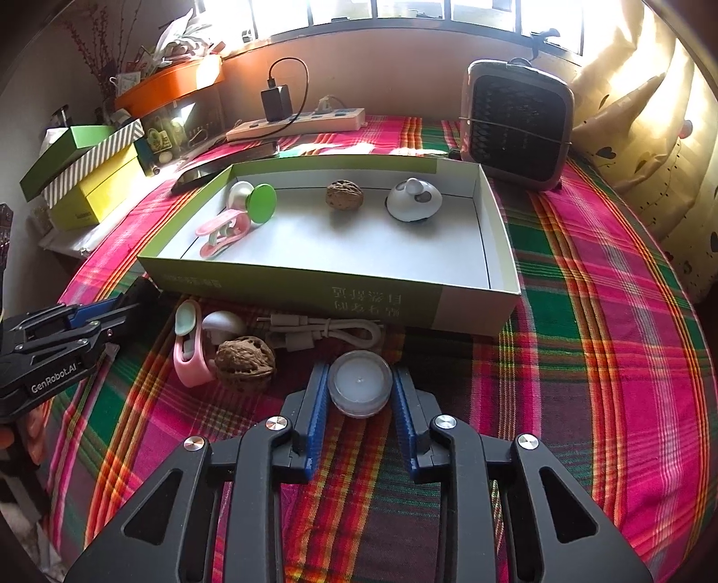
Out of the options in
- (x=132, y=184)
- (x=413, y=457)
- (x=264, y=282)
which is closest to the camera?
(x=413, y=457)

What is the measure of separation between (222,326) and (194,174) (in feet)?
1.02

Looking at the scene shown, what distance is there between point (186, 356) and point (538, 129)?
0.33 meters

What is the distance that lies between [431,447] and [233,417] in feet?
0.32

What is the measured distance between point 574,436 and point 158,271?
268mm

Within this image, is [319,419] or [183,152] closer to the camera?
[319,419]

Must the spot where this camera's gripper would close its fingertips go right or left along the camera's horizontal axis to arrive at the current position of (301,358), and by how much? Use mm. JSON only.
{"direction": "left", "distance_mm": 29}

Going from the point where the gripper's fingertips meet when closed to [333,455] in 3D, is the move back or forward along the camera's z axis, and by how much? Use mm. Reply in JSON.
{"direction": "back", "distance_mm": 24}

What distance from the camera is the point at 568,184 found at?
25.6cm

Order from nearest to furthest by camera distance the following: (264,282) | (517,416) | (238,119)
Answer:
1. (517,416)
2. (264,282)
3. (238,119)

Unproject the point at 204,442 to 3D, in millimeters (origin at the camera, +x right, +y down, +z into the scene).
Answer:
(-44, 41, 63)

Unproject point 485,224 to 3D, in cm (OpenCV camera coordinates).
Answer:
(9.2, -5.5, 17.7)

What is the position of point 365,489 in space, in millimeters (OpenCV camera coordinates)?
(3, 78, 95)

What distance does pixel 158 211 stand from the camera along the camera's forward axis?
28.1cm

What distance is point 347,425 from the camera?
0.12 m

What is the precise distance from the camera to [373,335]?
13.2 centimetres

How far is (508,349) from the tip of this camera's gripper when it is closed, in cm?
8.0

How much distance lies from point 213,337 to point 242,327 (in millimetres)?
17

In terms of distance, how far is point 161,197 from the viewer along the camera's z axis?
307 millimetres

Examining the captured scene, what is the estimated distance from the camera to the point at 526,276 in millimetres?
161

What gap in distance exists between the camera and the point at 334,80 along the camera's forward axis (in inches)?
17.16

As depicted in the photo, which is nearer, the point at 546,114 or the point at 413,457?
the point at 413,457

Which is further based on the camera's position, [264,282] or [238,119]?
[238,119]

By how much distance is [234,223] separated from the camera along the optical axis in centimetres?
19.7

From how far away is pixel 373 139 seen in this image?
1.117 ft

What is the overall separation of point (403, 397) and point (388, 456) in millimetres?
35

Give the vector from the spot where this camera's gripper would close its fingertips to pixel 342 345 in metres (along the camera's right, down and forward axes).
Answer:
(-0.008, -0.014, 0.010)
